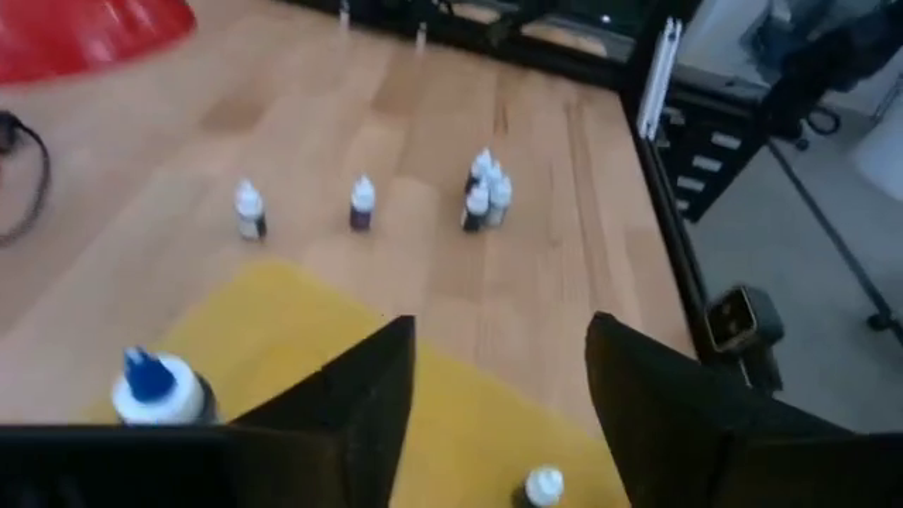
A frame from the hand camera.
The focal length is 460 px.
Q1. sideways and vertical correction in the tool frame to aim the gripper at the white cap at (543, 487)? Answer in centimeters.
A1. In gripper coordinates, pointing the fingers straight at the white cap at (543, 487) calls for a shift of 3.6 centimetres right and 14.0 centimetres down.

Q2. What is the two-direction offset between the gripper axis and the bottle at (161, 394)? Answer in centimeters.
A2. The sideways and vertical offset from the gripper's axis to the bottle at (161, 394) is 12.0 centimetres left and 5.0 centimetres down.

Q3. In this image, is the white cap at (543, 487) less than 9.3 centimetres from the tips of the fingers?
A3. No

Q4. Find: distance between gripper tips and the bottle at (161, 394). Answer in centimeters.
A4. The bottle at (161, 394) lies roughly 13.8 centimetres from the fingertips.

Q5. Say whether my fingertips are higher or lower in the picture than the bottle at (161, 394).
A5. The fingertips are higher in the picture.

